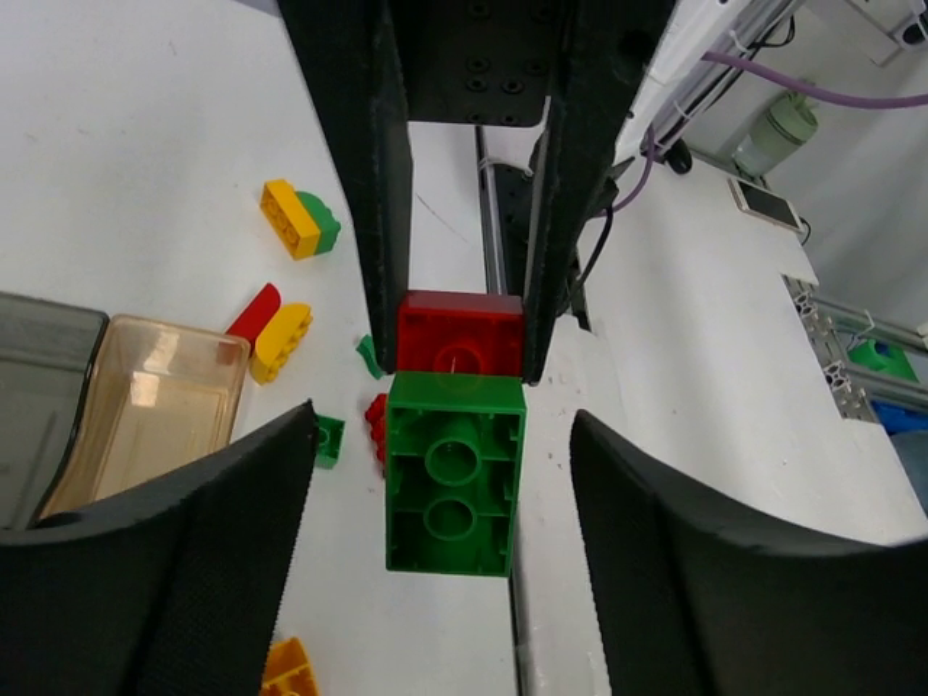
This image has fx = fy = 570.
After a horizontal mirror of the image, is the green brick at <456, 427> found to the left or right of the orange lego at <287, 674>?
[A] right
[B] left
B
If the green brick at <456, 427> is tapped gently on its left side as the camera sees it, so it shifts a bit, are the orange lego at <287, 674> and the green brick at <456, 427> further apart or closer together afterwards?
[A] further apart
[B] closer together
A
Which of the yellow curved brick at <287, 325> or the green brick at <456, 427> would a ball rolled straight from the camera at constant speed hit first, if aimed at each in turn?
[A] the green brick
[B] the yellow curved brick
A
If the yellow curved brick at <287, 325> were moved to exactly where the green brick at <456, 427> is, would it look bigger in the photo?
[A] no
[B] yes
B
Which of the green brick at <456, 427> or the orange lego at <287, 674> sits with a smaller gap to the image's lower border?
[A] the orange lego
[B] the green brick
A
